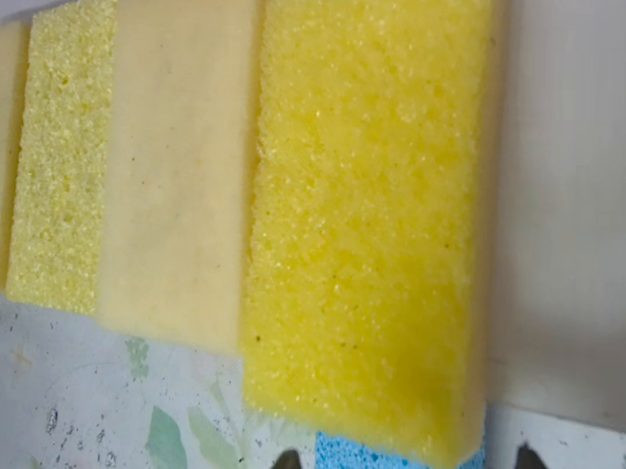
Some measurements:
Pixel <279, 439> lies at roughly 10 inches from the camera.
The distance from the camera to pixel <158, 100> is 7 inches.
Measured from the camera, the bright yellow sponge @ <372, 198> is 5 inches away.
